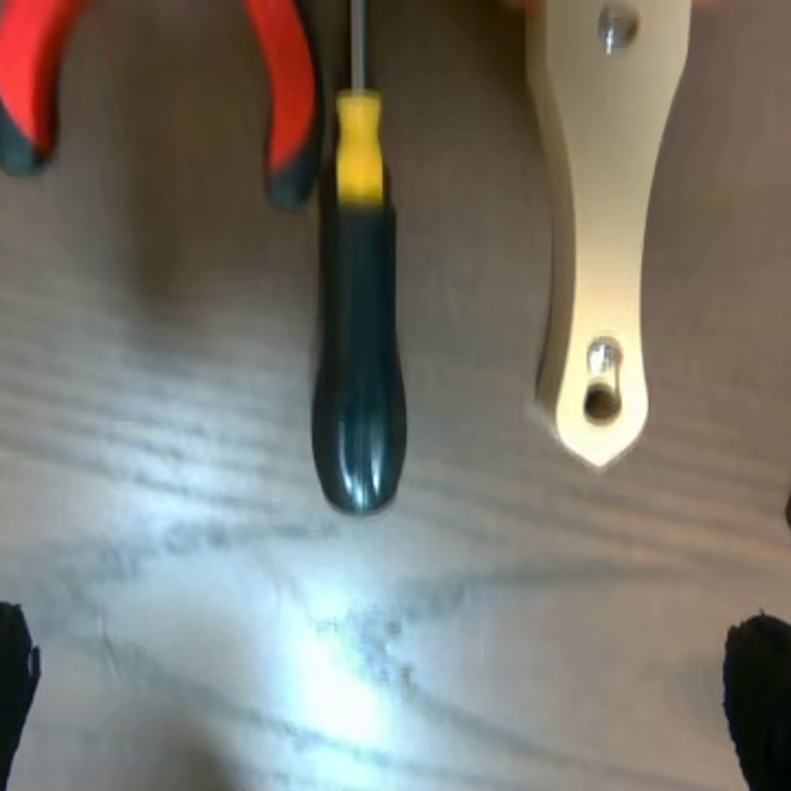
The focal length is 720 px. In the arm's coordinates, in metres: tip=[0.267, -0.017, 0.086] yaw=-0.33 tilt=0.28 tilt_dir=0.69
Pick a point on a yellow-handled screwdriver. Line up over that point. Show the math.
Yellow-handled screwdriver: pixel (361, 398)
Where the gripper would land: (332, 465)
Offset right in the image ~ 0.007 m
Offset up in the image ~ 0.016 m
Image right, in the arm's axes = (cos(yaw), sin(yaw)) = (cos(-0.33), sin(-0.33)) = (0.946, -0.324)
Image up, in the arm's axes = (-sin(yaw), cos(yaw)) = (0.324, 0.946)
Move = offset right * image right + offset up * image up = 0.007 * (0.946, -0.324) + 0.016 * (0.324, 0.946) = (0.012, 0.013) m
New position = tip + move = (0.267, -0.017) + (0.012, 0.013) = (0.279, -0.004) m
Distance to move = sqrt(0.012**2 + 0.013**2) = 0.018 m
Already lined up (within 0.02 m)? 0.018 < 0.02, so yes
